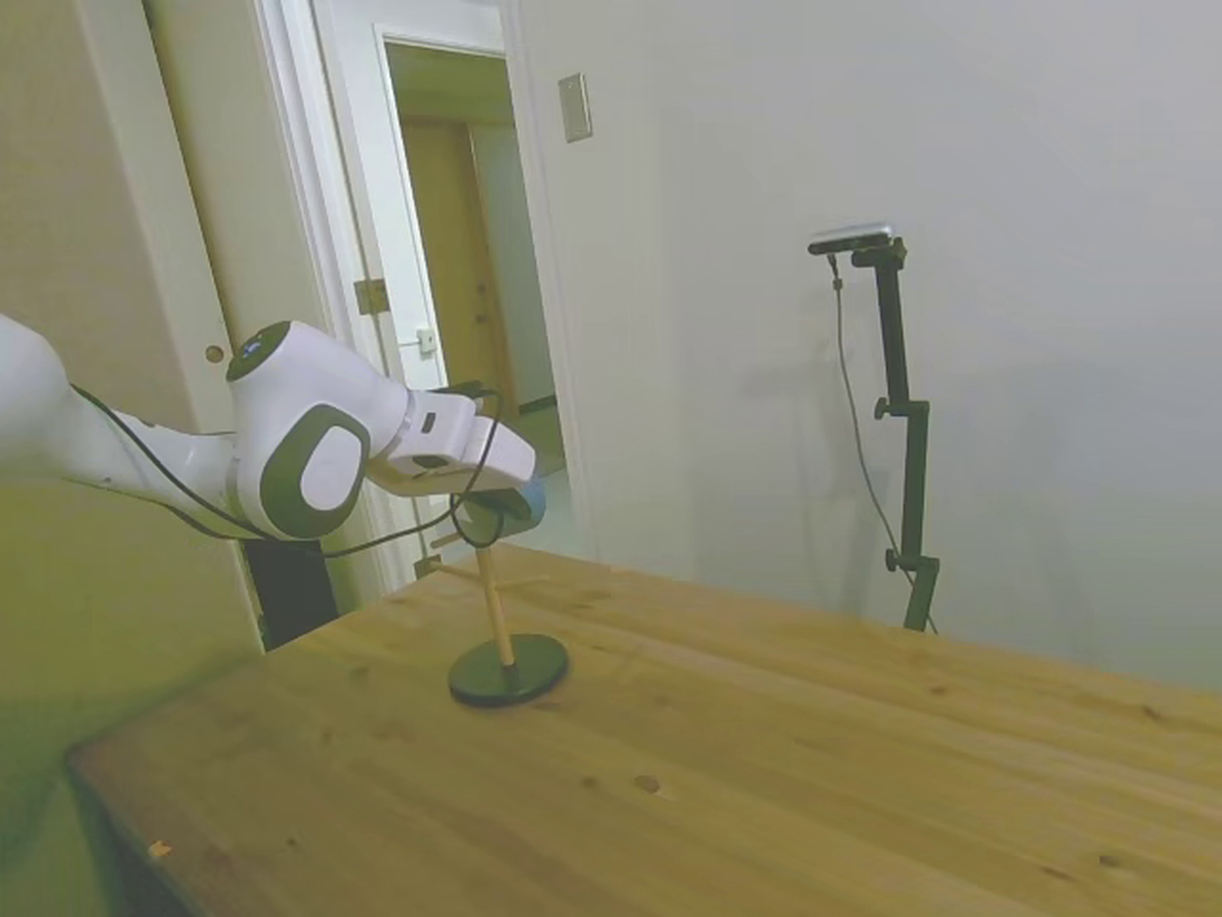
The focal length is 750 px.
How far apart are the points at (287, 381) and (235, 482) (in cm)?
9.2
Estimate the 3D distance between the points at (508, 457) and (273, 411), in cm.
20.8
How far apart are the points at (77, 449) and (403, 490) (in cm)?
35.0
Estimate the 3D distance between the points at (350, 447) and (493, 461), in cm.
13.7
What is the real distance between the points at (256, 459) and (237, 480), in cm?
2.9
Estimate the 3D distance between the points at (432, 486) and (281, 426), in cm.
22.0
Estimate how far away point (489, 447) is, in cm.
69.2
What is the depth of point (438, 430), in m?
0.68
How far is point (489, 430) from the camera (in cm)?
69.7
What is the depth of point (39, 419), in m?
0.43
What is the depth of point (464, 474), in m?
0.74
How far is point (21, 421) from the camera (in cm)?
42.4
